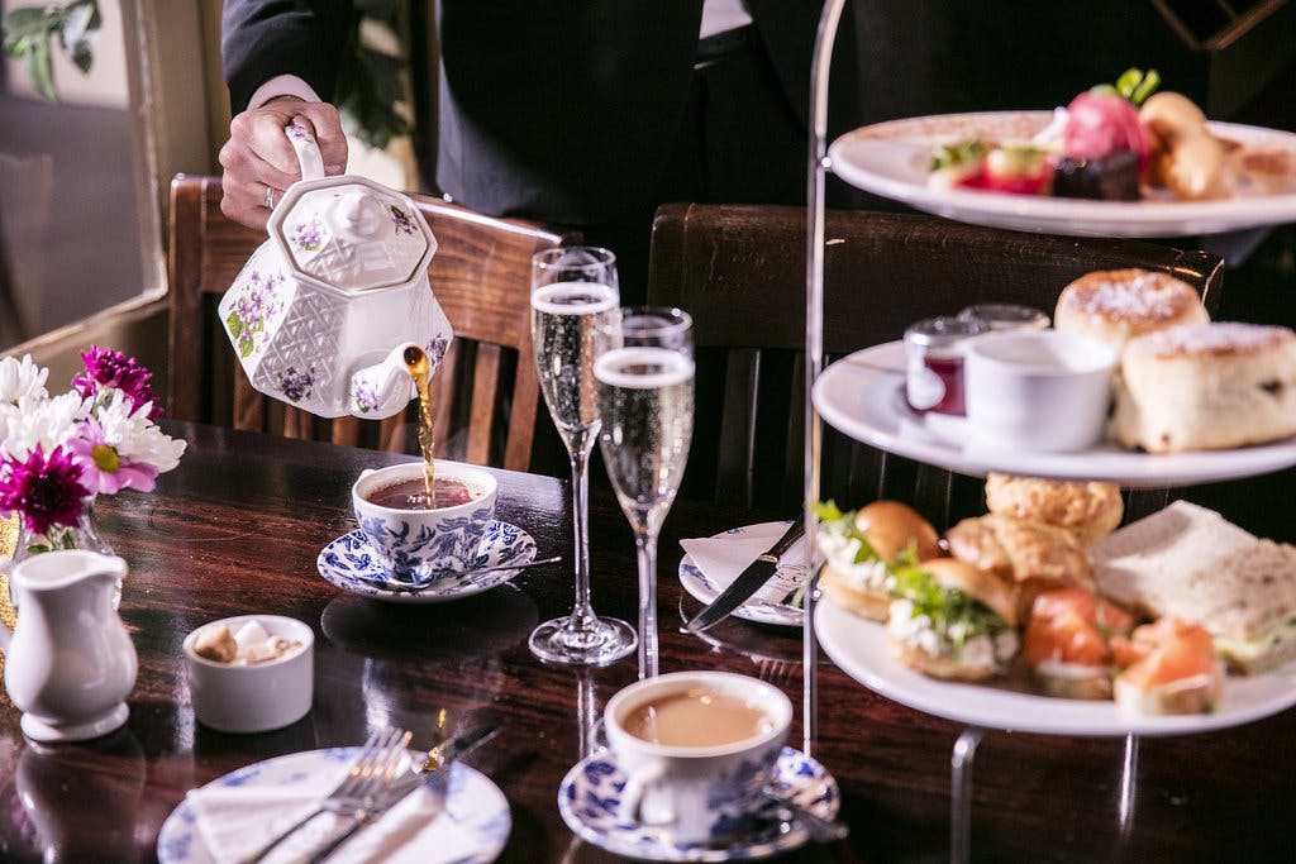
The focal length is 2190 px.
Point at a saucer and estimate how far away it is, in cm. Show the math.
Location: (367, 569)
Edge pixels: (320, 574), (533, 555)
Span in the image = √((533 − 320)² + (574 − 555)²) = 214 px
True span ≈ 13.1 cm
Depth = focal length × true span ÷ span in the image = 2190 × 13.1 ÷ 214 = 134.1 cm
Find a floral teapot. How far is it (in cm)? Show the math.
Location: (337, 297)
Edge pixels: (314, 139), (334, 416)
Span in the image = √((334 − 314)² + (416 − 139)²) = 278 px
True span ≈ 16.6 cm
Depth = focal length × true span ÷ span in the image = 2190 × 16.6 ÷ 278 = 130.8 cm
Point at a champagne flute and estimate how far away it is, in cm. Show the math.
Location: (576, 418)
Edge pixels: (572, 247), (584, 662)
Span in the image = √((584 − 572)² + (662 − 247)²) = 415 px
True span ≈ 23.6 cm
Depth = focal length × true span ÷ span in the image = 2190 × 23.6 ÷ 415 = 124.5 cm
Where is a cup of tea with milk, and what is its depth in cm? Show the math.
Location: (695, 752)
Edge pixels: (616, 814), (776, 688)
Span in the image = √((776 − 616)² + (814 − 688)²) = 204 px
True span ≈ 9.7 cm
Depth = focal length × true span ÷ span in the image = 2190 × 9.7 ÷ 204 = 104.1 cm
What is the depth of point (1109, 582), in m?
1.094
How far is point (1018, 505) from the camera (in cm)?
112.9
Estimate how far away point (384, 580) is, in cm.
132.3
